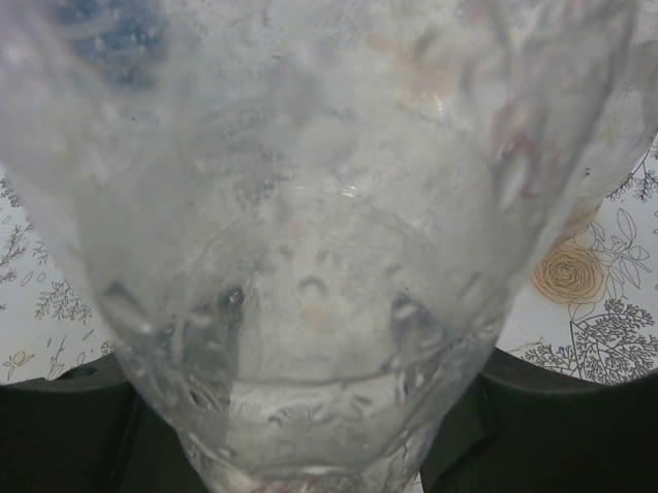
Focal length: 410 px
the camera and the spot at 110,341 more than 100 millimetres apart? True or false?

True

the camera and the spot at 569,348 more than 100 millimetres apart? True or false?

True

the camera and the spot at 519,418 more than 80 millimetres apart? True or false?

False

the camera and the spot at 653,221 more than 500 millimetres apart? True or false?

False

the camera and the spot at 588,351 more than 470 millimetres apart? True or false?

False

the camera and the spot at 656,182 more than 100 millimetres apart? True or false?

True

